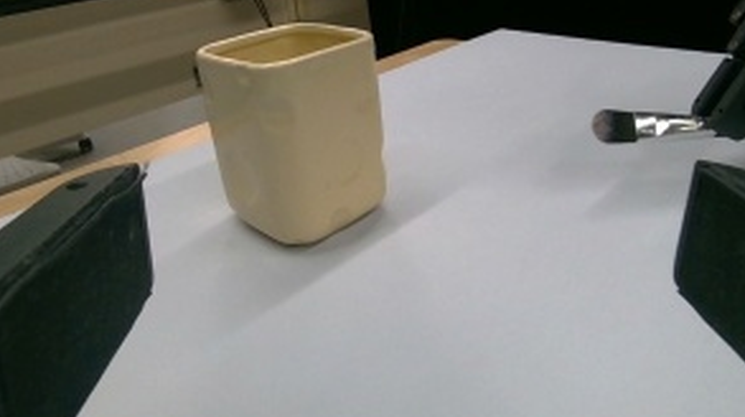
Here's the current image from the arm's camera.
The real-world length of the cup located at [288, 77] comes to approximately 0.137 m.
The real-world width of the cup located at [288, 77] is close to 0.094 m.
